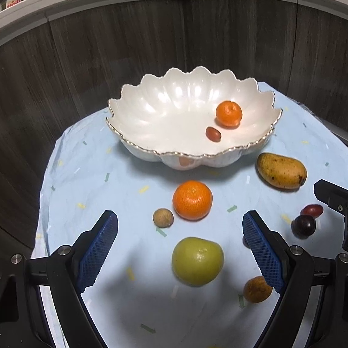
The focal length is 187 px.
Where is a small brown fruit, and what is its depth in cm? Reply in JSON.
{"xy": [162, 217], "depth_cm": 19.6}
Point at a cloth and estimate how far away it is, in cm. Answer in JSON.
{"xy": [85, 186], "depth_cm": 24.8}
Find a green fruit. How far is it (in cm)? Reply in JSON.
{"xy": [197, 261], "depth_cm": 13.7}
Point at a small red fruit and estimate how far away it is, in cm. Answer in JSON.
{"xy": [213, 133], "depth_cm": 28.9}
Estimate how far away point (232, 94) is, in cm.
35.8
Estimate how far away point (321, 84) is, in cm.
35.7
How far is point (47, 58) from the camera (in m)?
0.288
